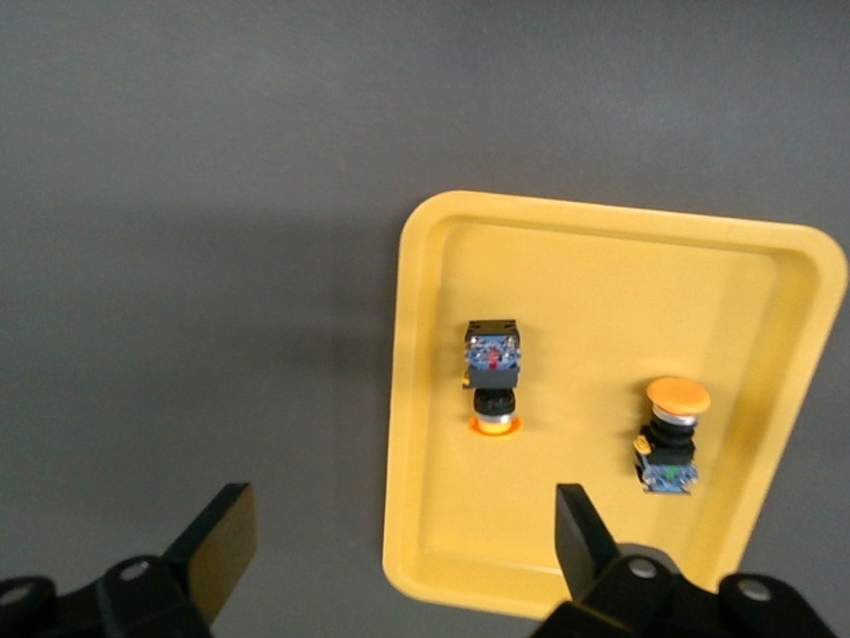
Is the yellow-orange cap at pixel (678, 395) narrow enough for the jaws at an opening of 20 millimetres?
No.
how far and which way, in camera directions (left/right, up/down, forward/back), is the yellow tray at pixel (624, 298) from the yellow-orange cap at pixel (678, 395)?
34 millimetres to the left, then 64 millimetres up, then 4 millimetres forward.
